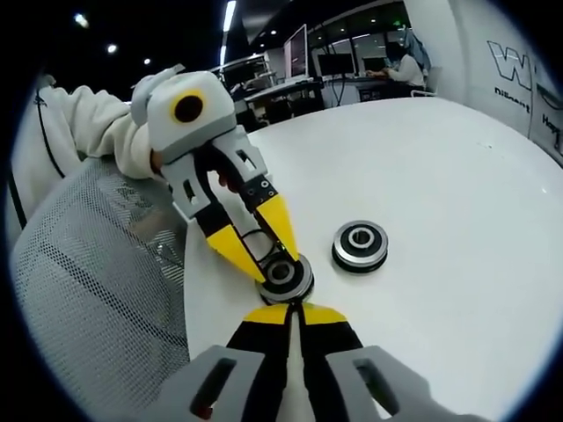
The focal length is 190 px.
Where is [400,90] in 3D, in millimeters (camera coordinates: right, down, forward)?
(1205, -1372, 1409)

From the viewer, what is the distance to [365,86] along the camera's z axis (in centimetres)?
155.1

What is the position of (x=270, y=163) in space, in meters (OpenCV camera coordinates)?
(-0.032, -0.087, 0.300)

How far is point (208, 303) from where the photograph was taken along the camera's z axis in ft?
0.444

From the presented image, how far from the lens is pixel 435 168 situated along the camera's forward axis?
0.191 m

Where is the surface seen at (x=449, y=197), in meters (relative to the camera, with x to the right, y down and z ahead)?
(0.178, -0.021, 0.150)

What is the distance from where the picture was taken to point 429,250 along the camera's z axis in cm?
11.9

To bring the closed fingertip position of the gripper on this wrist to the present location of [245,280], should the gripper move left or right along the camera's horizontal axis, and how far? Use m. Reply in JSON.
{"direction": "left", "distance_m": 0.041}

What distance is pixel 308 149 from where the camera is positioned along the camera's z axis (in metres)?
0.306

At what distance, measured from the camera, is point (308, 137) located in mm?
356

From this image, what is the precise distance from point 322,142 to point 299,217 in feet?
0.636

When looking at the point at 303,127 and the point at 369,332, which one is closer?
the point at 369,332

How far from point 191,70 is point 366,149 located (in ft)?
17.145

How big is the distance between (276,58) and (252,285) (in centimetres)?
471.4

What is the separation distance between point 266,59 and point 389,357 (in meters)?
4.719

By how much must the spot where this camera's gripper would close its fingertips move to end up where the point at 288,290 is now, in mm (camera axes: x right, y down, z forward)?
(-4, -14, -13)

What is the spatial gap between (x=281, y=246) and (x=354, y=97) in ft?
7.149

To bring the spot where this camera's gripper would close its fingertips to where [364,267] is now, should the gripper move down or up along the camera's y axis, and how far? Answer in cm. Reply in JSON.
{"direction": "up", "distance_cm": 2.7}

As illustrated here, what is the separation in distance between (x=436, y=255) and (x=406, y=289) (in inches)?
1.66

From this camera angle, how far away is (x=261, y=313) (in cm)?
8.8

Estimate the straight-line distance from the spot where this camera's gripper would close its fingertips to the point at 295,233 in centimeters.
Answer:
6.6

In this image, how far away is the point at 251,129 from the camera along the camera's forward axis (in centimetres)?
327.9

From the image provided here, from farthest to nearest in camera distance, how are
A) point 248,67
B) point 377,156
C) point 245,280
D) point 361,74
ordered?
point 248,67 > point 361,74 > point 377,156 > point 245,280

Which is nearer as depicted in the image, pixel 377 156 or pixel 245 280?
pixel 245 280

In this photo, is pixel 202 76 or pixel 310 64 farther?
pixel 310 64

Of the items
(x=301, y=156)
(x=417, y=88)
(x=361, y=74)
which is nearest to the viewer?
(x=301, y=156)

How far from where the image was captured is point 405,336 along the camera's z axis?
8.2 cm
